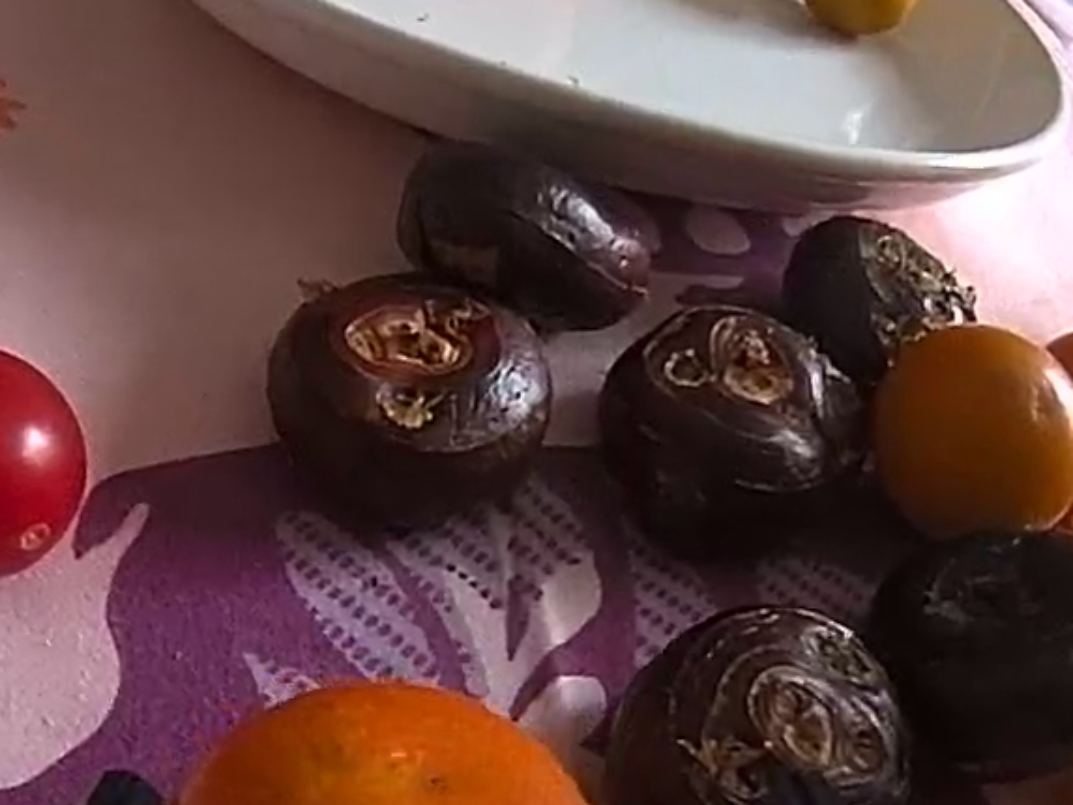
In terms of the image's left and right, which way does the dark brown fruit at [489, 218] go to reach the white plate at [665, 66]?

Right

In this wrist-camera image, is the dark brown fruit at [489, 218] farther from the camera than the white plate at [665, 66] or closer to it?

Closer

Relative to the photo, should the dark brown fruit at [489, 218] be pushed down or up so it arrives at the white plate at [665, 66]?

Up

